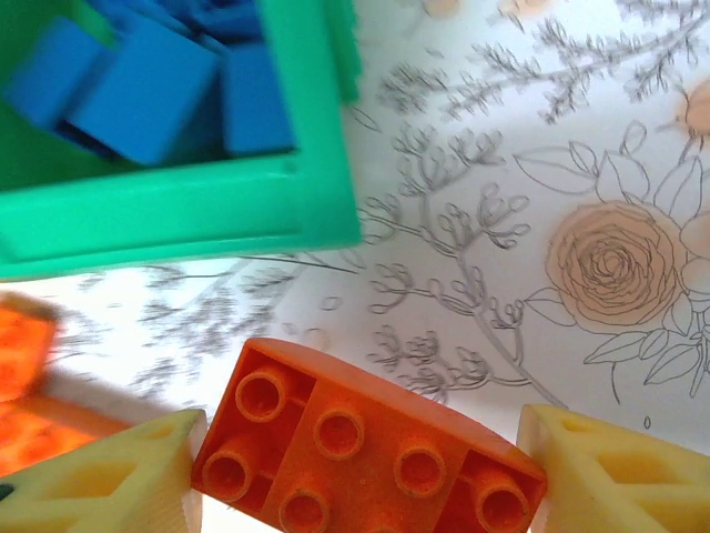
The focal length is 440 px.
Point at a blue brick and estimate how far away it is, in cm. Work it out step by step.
Position in the image: (146, 99)
Endpoints: (111, 148), (185, 38)
Size in pixels = √((185 - 111)² + (148 - 38)²) = 133 px
Physical size ≈ 3.9 cm
Depth = focal length × physical size / size in pixels = 440 × 3.9 / 133 = 12.9 cm
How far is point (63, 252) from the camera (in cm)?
12.4
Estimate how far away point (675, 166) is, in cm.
13.1
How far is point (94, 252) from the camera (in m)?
0.123
